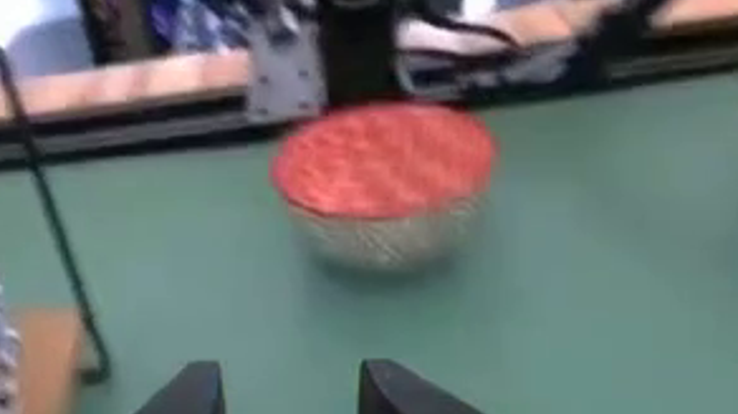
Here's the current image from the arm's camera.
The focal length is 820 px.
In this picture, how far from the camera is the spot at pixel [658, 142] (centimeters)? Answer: 57.6 centimeters.
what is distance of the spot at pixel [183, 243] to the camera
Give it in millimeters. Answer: 515 millimeters.
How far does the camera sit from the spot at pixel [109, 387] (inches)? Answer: 16.1 inches.
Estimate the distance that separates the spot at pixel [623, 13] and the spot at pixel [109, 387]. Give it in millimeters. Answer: 444 millimeters.
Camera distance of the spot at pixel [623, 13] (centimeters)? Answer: 62.9 centimeters.
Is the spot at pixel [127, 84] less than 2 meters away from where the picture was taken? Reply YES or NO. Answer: YES.
